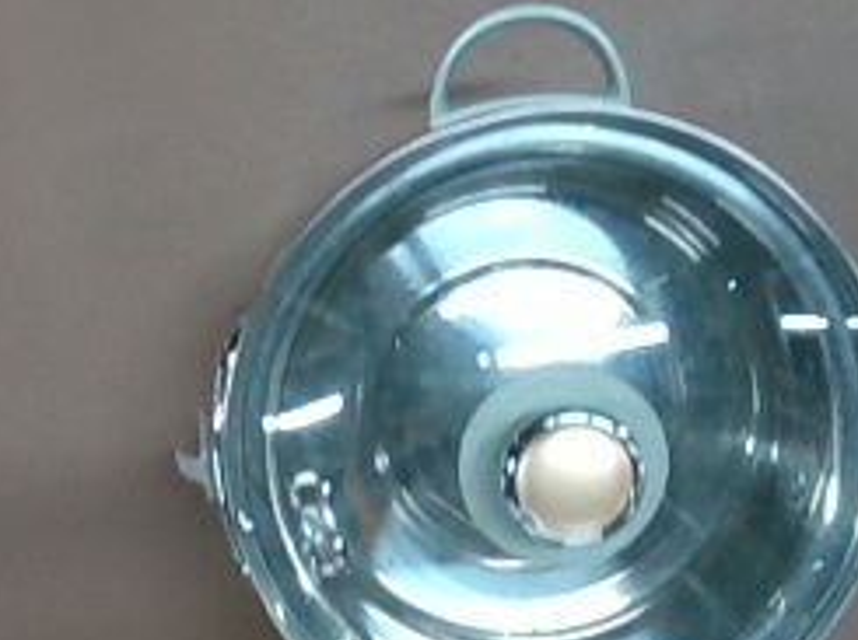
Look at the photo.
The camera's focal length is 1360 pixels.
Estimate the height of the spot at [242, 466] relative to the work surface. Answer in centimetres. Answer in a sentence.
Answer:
Relative to the work surface, the height of the spot at [242, 466] is 11.6 centimetres.
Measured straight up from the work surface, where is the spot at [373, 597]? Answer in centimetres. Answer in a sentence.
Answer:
Relative to the work surface, the height of the spot at [373, 597] is 10.2 centimetres.
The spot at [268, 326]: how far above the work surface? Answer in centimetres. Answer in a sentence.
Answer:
Relative to the work surface, the height of the spot at [268, 326] is 11.6 centimetres.
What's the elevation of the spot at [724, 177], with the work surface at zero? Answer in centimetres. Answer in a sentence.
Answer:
Relative to the work surface, the height of the spot at [724, 177] is 10.8 centimetres.
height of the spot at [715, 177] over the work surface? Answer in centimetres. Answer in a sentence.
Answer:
Relative to the work surface, the height of the spot at [715, 177] is 10.8 centimetres.
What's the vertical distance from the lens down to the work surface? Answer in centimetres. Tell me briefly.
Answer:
The camera is 61.1 centimetres above the work surface.
